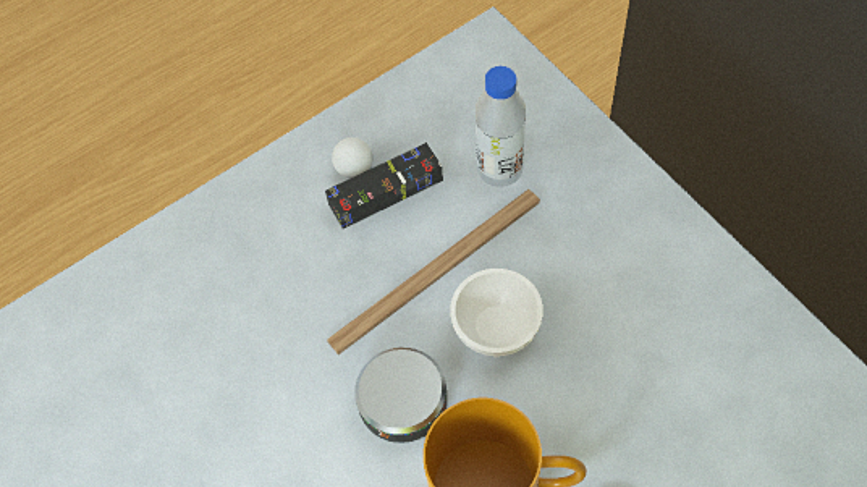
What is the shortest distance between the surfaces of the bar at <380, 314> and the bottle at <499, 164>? 1.9 cm
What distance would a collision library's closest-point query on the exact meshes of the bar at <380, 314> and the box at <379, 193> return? 7.0 cm
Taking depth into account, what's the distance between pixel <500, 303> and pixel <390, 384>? 14.3 cm
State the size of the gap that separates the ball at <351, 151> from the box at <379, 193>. 0.6 cm
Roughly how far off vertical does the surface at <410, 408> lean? 90°
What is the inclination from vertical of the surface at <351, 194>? 90°
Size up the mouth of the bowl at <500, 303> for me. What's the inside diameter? 7.9 cm
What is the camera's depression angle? 61°
